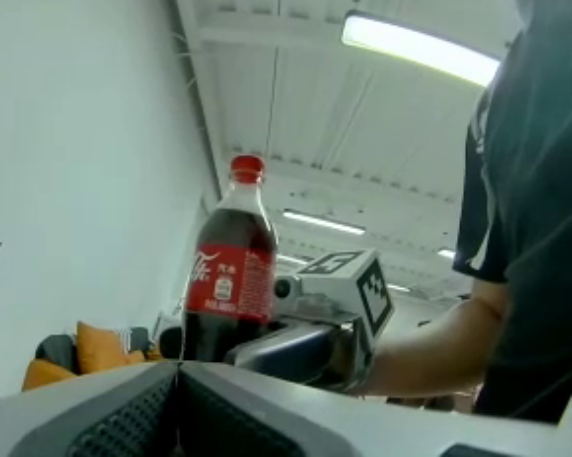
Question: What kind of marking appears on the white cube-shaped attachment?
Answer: It bears black-and-white square patterns resembling fiducial markers.

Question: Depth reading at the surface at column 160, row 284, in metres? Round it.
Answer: 2.7

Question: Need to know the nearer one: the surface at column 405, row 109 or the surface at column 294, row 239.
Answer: surface at column 405, row 109

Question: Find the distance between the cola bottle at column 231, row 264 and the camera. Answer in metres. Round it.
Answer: 0.2

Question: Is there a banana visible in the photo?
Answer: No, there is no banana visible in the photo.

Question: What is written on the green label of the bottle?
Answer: The label of the bottle is red rather than green, and it carries white lettering.

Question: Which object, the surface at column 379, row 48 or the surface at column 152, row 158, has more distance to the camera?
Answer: surface at column 152, row 158

